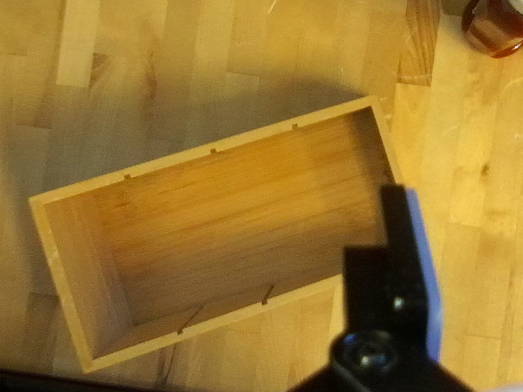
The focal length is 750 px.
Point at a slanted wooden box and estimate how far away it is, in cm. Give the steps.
Position in the image: (191, 239)
Edge pixels: (56, 285), (395, 180)
Size in the image = √((395 - 56)² + (285 - 180)²) = 355 px
Actual size ≈ 26.8 cm
Depth = focal length × actual size / size in the image = 750 × 26.8 / 355 = 56.6 cm
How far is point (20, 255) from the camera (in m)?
0.628
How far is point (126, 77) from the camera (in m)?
0.625
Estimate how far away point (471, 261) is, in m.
0.614
